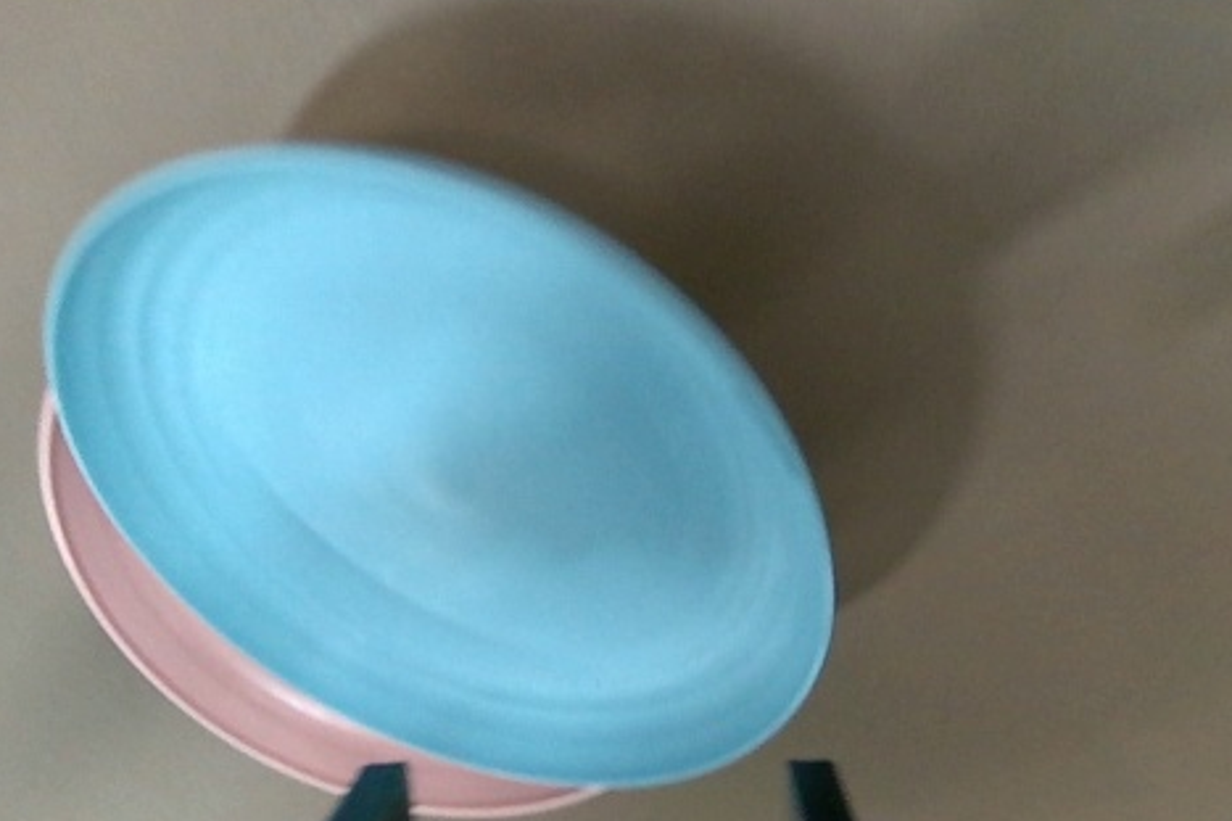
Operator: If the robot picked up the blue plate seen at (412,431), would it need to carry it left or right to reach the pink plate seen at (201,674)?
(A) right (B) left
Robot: (B) left
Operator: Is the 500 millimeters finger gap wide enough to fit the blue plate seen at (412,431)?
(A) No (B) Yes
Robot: (B) Yes
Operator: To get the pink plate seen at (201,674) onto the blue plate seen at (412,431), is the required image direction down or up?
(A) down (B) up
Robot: (B) up
